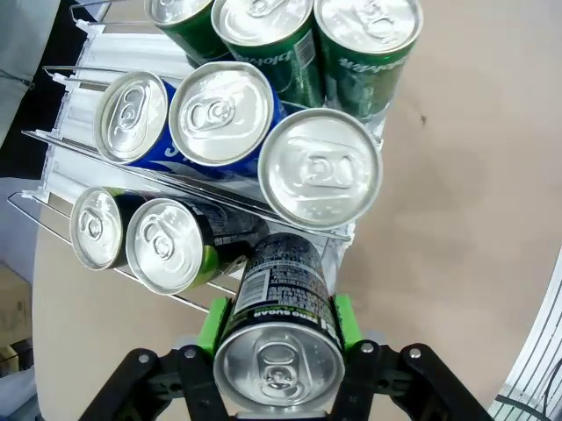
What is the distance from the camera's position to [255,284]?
0.430 ft

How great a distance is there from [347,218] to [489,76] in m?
0.247

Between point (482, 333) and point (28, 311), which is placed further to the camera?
point (28, 311)

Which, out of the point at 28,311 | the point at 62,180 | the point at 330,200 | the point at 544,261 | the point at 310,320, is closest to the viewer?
the point at 310,320

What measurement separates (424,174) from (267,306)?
0.676 ft

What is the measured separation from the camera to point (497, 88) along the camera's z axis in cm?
24.0

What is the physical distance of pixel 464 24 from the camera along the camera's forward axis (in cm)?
24.3

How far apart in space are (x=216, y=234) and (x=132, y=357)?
3.31 inches

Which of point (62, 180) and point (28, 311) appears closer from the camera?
point (62, 180)

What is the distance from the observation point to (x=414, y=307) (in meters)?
0.259

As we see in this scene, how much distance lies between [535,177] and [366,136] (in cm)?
23.5

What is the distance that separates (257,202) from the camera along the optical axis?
0.889 feet

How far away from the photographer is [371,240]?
10.43 inches

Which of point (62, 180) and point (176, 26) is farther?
point (62, 180)

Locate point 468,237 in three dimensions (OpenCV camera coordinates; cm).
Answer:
(16.6, 2.2, 25.0)

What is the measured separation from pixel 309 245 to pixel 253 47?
115 mm

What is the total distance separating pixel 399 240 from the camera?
0.856ft

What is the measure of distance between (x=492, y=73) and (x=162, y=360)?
343mm

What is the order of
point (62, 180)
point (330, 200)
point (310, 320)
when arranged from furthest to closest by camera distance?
point (62, 180) → point (330, 200) → point (310, 320)

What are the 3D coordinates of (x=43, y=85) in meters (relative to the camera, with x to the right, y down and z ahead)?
(-0.357, -0.190, 0.346)

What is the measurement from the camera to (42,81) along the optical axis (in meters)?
0.342

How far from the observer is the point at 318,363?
0.104 m

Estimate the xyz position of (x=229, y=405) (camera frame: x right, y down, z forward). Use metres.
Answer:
(-0.051, 0.186, 0.263)
